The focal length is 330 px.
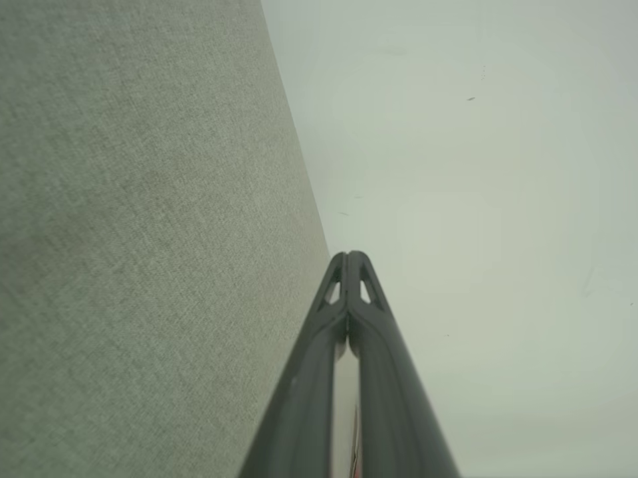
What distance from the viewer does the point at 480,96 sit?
44.4 cm

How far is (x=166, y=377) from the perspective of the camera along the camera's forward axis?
0.174 m

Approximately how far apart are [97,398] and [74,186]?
0.300 ft

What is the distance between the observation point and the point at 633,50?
1.259ft

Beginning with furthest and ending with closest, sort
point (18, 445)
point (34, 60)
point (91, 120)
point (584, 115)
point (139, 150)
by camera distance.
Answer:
point (584, 115)
point (139, 150)
point (91, 120)
point (34, 60)
point (18, 445)

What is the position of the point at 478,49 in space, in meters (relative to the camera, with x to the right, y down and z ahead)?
(0.218, -0.260, 0.421)

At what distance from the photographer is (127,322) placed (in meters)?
0.157

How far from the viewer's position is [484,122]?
0.456 m

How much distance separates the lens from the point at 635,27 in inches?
14.70

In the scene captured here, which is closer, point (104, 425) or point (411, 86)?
point (104, 425)

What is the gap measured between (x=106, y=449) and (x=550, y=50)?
598 mm

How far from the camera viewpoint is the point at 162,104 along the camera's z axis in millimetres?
192

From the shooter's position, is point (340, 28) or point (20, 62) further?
point (340, 28)

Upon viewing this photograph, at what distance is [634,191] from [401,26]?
0.441 m

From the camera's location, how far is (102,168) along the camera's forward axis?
0.155 m

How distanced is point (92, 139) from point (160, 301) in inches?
3.35

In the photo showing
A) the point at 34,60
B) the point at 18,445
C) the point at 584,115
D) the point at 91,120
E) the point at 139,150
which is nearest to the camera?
the point at 18,445

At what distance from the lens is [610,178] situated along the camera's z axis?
0.451 metres

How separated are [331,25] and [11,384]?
490mm

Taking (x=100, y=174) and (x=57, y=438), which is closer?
(x=57, y=438)

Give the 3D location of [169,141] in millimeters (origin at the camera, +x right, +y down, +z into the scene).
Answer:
(-88, -58, 196)

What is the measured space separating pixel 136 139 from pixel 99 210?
0.046 metres

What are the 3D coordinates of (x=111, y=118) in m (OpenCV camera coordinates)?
(-0.101, -0.059, 0.162)
